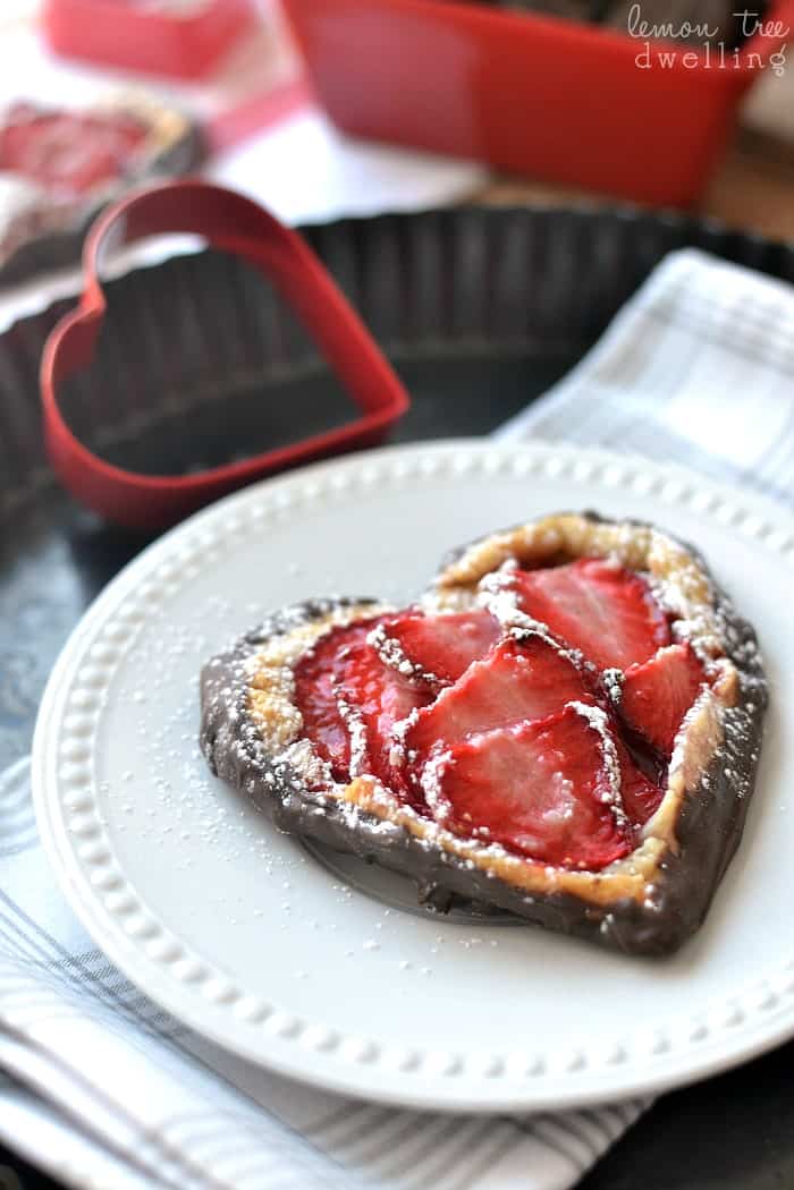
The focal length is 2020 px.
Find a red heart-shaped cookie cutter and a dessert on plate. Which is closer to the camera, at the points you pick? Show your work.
Red heart-shaped cookie cutter: at (290, 282), depth ≈ 45.1 cm
Dessert on plate: at (515, 728), depth ≈ 33.4 cm
Comparison: 33.4 < 45.1
Closer to the camera: dessert on plate
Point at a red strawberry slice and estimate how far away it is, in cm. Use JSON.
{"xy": [535, 792], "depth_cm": 32.8}
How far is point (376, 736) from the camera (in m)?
0.34
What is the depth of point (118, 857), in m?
0.34
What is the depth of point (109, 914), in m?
0.33
